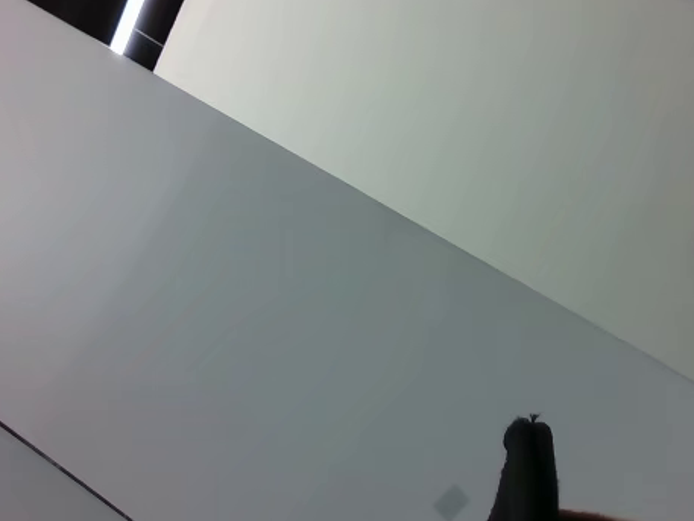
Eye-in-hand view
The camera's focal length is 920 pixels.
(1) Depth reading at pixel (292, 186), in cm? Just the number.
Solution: 90.0
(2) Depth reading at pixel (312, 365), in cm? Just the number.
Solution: 87.9
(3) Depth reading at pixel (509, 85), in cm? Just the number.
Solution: 276.3
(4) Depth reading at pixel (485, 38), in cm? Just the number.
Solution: 279.6
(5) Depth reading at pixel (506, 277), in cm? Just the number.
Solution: 84.2
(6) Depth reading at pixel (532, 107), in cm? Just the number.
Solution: 273.7
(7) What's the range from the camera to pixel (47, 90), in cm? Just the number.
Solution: 98.2
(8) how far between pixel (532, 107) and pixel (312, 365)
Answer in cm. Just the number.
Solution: 202.2
